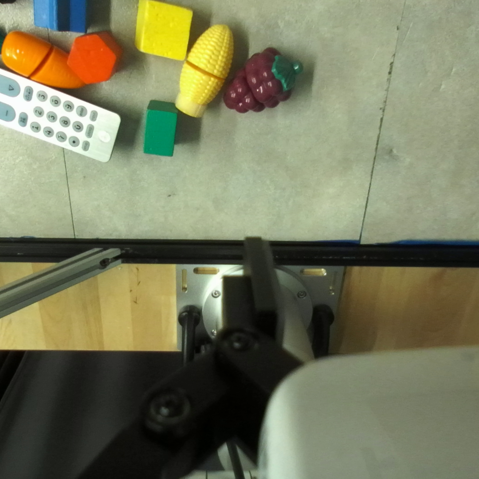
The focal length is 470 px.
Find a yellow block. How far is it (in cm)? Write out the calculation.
Position in the image: (164, 29)
Edge pixels: (136, 24), (189, 34)
Size in the image = sqrt((189 - 136)^2 + (34 - 24)^2) = 54 px
Real size ≈ 4.5 cm
Distance from the camera = focal length * real size / size in the image = 470 * 4.5 / 54 = 39.2 cm
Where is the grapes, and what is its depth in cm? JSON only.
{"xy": [261, 80], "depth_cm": 38.9}
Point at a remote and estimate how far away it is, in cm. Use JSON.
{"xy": [34, 107], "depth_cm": 42.0}
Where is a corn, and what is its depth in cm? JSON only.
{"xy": [208, 67], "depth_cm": 39.1}
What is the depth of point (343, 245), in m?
0.512
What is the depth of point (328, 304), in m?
0.547
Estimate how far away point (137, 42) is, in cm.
41.3
